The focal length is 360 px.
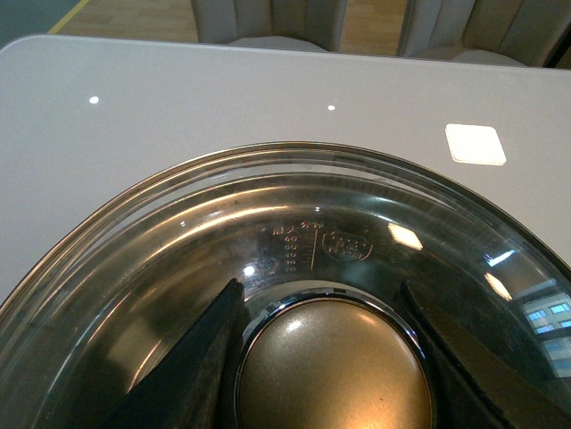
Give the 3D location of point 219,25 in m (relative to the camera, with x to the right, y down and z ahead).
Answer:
(-0.202, -0.605, 1.105)

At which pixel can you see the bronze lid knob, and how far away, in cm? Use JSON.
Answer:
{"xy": [335, 370], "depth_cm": 7.6}

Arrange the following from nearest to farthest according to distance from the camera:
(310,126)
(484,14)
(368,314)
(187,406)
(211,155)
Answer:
(187,406) → (368,314) → (211,155) → (310,126) → (484,14)

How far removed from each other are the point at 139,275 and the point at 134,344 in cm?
2.9

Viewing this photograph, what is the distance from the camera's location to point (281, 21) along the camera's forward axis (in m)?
1.146

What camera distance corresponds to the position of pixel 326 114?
45.7cm

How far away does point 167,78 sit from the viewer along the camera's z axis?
503 millimetres

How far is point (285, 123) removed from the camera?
1.460 feet

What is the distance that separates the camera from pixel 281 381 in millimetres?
75

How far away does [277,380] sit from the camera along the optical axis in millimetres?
75

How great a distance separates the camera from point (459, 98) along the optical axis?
483 mm

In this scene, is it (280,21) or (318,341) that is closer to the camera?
(318,341)

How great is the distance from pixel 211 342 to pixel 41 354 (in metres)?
0.098

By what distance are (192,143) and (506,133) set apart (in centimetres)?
39.0

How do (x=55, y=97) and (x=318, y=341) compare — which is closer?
(x=318, y=341)

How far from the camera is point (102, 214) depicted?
15.5cm

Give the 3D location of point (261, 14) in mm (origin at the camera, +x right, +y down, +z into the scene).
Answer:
(-73, -655, 1133)

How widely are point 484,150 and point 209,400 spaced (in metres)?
0.454
